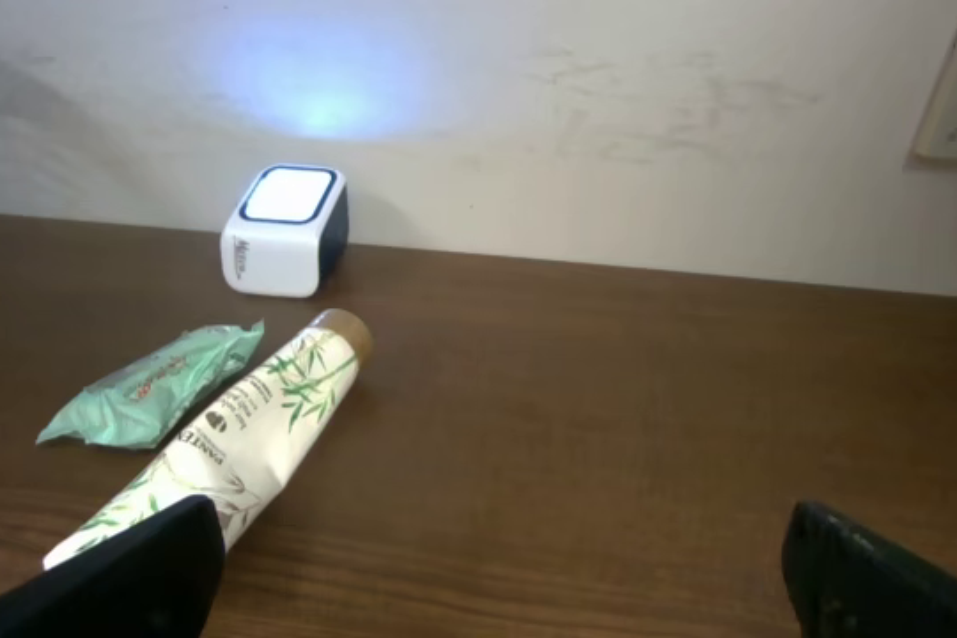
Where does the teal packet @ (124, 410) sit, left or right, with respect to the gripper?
Left, as far as I can tell.
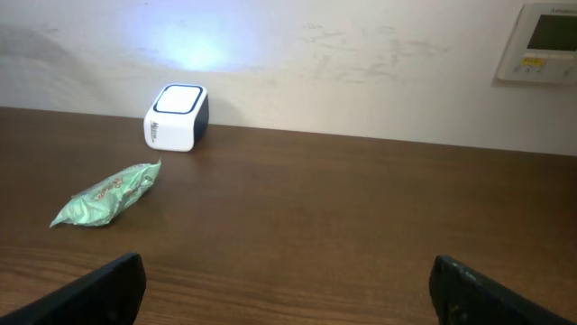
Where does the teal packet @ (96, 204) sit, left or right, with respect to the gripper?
Left, as far as I can tell.
